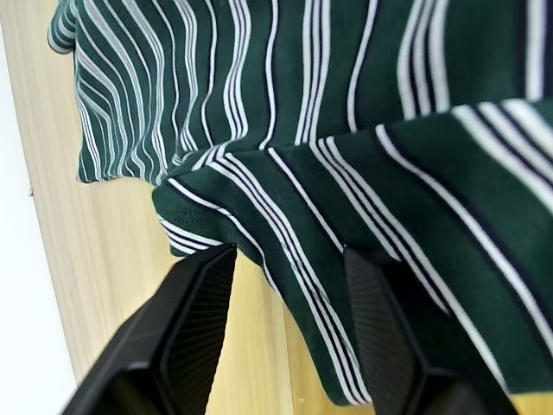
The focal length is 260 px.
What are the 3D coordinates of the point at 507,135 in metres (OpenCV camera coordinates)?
(0.053, -0.021, 0.061)

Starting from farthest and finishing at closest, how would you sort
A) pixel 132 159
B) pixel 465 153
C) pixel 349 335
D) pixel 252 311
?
pixel 132 159, pixel 252 311, pixel 349 335, pixel 465 153

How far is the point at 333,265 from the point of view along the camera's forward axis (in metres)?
0.101

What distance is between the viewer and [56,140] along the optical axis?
36.7cm

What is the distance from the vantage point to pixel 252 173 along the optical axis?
0.108 meters

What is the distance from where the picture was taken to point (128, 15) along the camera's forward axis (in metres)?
0.153

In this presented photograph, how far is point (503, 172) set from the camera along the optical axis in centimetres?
6.4

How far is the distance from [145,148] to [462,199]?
18.7 cm

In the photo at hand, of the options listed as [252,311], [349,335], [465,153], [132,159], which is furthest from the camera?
[132,159]

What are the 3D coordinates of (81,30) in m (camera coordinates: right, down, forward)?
(-0.146, -0.142, 0.189)

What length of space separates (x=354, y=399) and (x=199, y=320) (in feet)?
0.255

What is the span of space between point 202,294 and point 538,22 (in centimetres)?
9.8

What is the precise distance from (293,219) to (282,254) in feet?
0.058

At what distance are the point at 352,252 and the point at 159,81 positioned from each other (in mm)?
152

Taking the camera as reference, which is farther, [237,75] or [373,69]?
[237,75]

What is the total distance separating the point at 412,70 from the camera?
6.9 centimetres

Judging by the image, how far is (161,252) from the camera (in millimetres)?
207

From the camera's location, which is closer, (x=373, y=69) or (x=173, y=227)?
(x=373, y=69)

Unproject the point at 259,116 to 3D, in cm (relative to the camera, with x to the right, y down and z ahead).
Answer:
(-0.9, -4.5, 10.8)

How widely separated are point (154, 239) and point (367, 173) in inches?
7.28

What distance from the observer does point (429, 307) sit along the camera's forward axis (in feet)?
0.199

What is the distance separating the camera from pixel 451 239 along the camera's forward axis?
7.4 cm

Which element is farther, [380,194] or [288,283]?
[288,283]
